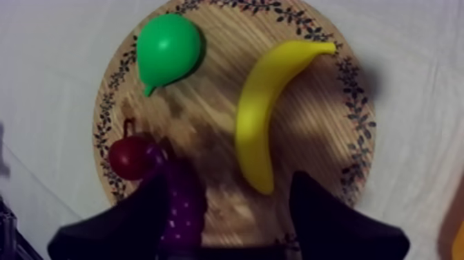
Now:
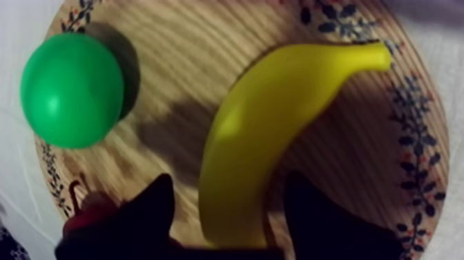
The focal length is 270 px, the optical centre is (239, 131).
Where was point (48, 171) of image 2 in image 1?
[100, 116]
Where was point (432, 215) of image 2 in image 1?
[370, 137]
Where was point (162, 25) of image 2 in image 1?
[226, 29]
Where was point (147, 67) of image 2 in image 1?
[211, 50]
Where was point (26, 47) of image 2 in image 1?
[112, 29]
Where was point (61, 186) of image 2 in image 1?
[109, 127]
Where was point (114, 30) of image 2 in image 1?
[196, 27]
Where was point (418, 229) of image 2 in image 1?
[363, 148]
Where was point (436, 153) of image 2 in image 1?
[364, 97]
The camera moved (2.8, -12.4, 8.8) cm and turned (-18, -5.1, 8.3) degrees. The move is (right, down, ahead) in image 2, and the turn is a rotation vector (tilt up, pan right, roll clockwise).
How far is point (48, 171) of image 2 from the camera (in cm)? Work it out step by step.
In image 1: (100, 116)
Lens distortion: too large to triangulate
Depth ≈ 19.9 cm
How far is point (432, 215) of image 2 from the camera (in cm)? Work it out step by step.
In image 1: (370, 137)
Lens distortion: too large to triangulate
Depth ≈ 11.0 cm
